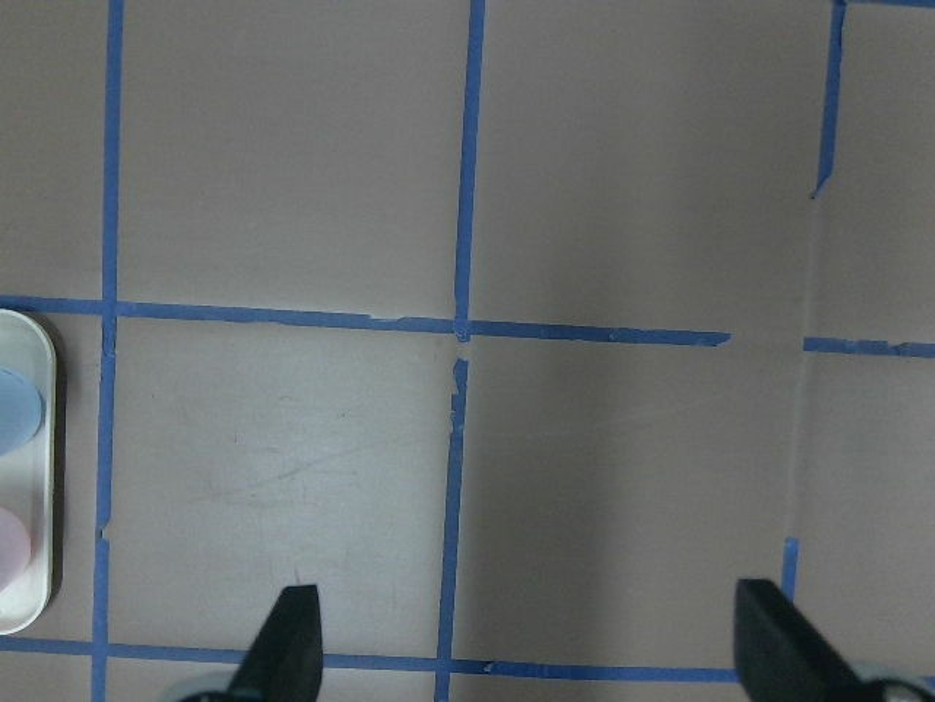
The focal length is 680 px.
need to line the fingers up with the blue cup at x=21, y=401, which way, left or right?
left
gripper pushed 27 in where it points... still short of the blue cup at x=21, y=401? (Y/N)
N
